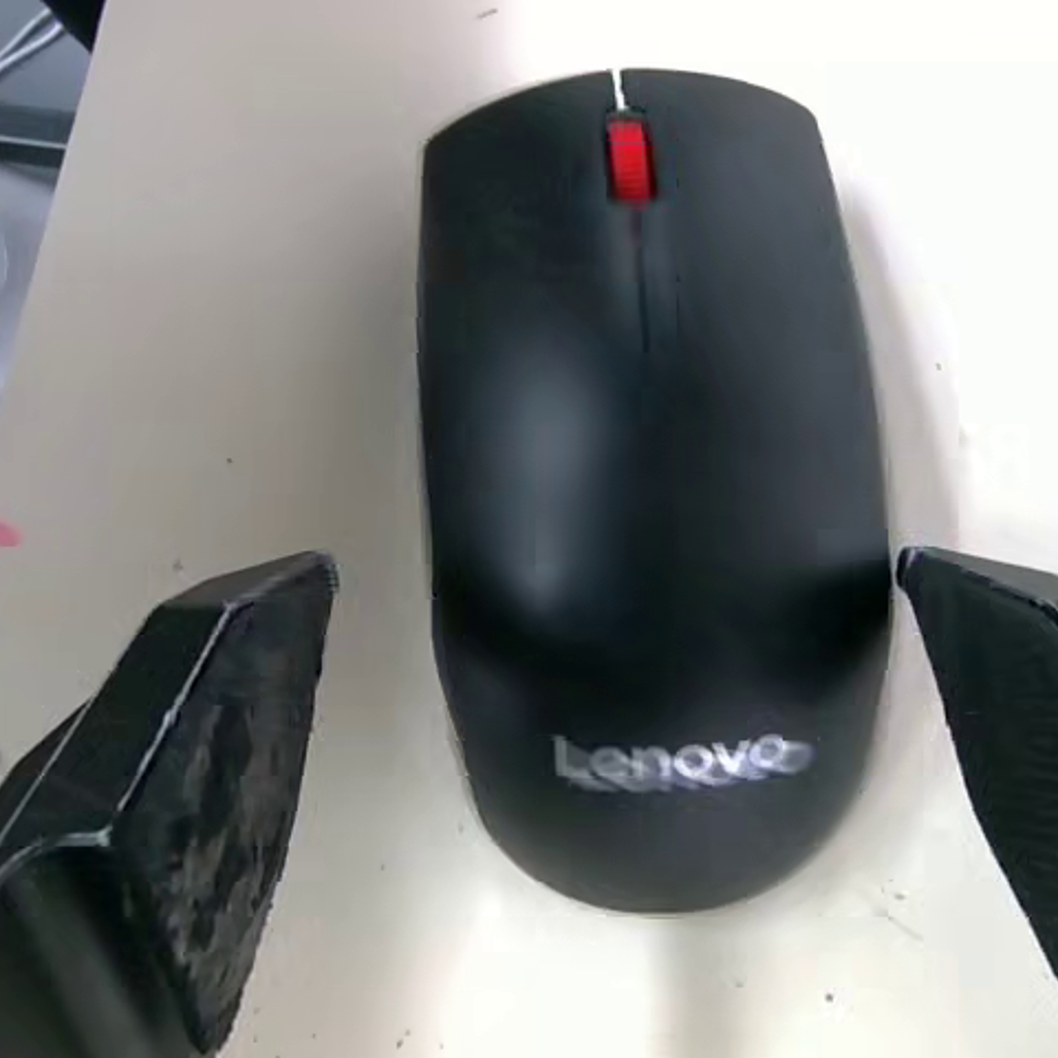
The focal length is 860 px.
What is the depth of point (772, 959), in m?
0.112
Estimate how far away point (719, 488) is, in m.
0.101
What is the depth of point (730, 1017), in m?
0.112
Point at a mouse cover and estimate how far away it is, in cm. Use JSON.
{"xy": [651, 474], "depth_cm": 10.2}
